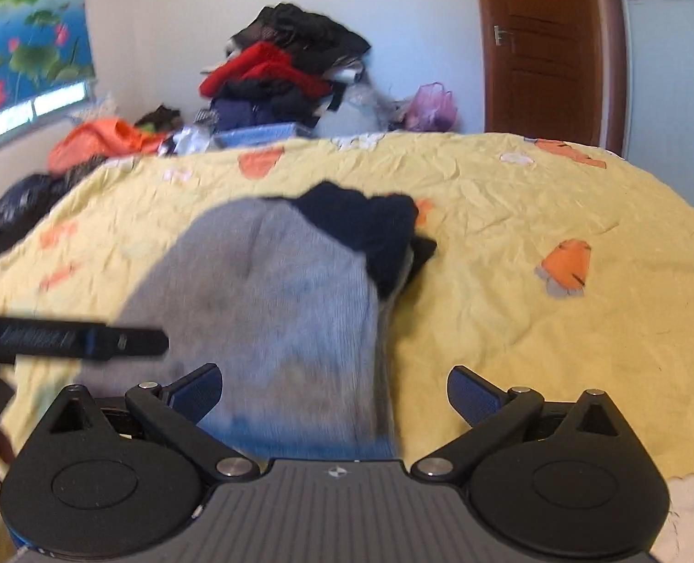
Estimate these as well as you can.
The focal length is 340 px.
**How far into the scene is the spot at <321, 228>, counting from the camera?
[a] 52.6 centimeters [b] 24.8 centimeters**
[b] 24.8 centimeters

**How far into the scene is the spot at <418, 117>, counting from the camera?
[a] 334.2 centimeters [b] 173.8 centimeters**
[b] 173.8 centimeters

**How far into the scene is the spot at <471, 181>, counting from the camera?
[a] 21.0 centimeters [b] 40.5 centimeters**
[b] 40.5 centimeters

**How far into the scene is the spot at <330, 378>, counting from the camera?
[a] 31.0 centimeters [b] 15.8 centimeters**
[b] 15.8 centimeters

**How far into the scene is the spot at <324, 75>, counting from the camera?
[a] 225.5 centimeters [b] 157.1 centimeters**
[b] 157.1 centimeters

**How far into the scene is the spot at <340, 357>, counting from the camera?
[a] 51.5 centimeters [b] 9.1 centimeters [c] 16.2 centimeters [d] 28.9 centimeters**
[c] 16.2 centimeters

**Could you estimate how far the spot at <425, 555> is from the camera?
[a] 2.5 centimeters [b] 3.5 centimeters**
[b] 3.5 centimeters

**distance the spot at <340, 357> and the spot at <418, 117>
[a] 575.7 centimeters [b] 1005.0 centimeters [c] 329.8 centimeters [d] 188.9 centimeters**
[d] 188.9 centimeters

